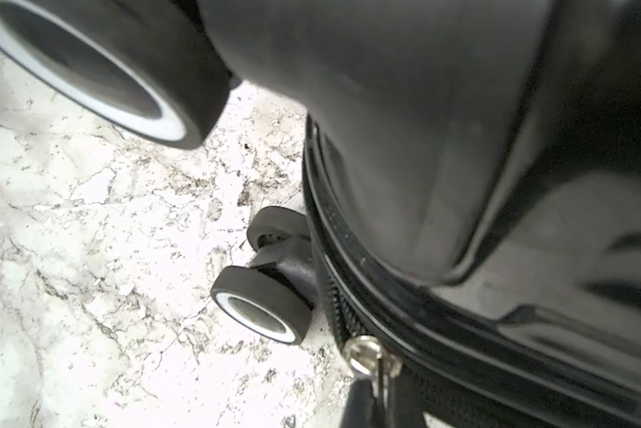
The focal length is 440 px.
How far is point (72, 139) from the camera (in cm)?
31.3
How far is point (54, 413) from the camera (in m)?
0.241
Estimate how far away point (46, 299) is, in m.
0.267
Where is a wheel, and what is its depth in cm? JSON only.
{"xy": [265, 306], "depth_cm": 21.7}
